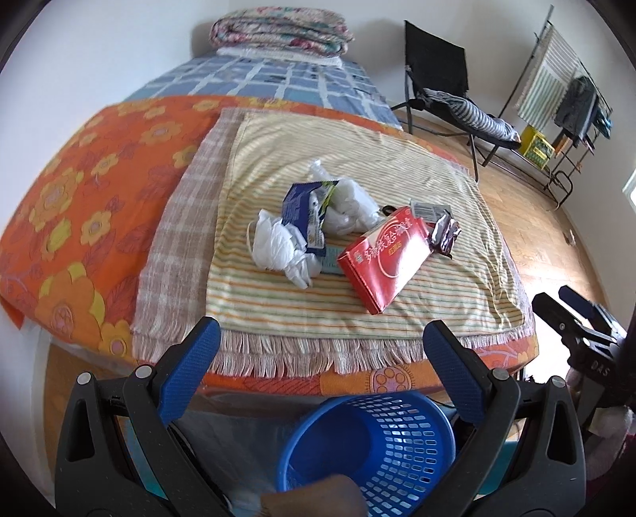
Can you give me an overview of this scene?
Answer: A bed with an orange floral cover has a striped cloth spread over it, with crumpled white plastic bags, a red package and other packets on top. A blue basket sits in front of the bed near black gripper parts. Behind it are folded bedding, a black chair and a rack with things hanging on it.
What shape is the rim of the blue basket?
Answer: Round
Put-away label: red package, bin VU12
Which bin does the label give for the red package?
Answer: The label says the red package goes in bin VU12.
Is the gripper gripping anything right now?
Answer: No, nothing between its jaws
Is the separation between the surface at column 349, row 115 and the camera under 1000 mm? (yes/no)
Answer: Yes.
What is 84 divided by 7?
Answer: 12
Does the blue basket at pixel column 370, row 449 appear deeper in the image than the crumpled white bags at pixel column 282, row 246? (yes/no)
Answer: Yes.
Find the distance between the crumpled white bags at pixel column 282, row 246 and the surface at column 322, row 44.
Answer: 1285 mm.
